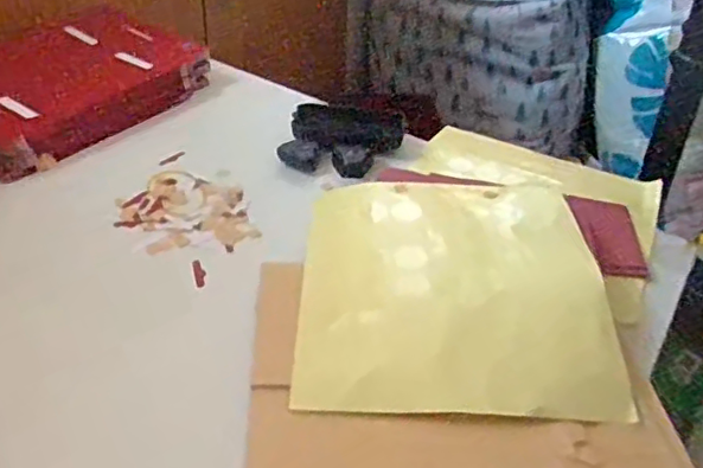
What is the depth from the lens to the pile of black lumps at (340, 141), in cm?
64.4
